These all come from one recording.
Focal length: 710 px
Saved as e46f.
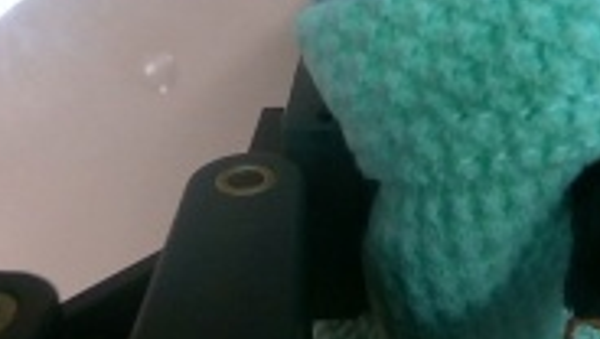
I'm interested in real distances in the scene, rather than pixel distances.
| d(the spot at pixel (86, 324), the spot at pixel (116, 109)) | 0.065 metres |
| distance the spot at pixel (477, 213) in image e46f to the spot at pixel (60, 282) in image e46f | 0.090 metres |
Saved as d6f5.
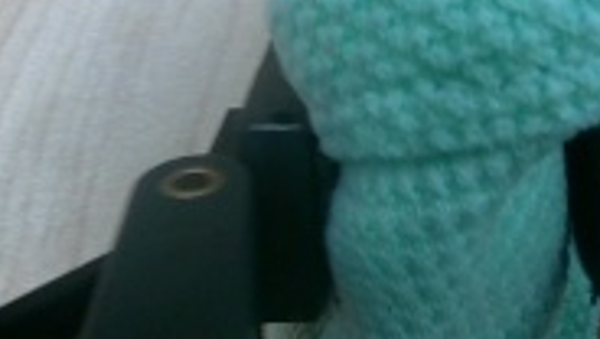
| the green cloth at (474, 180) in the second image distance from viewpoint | 0.071 metres |
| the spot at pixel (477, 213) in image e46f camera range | 0.073 metres |
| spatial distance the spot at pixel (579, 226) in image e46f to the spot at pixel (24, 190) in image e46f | 0.099 metres |
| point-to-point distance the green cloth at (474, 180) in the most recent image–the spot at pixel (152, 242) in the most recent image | 0.032 metres |
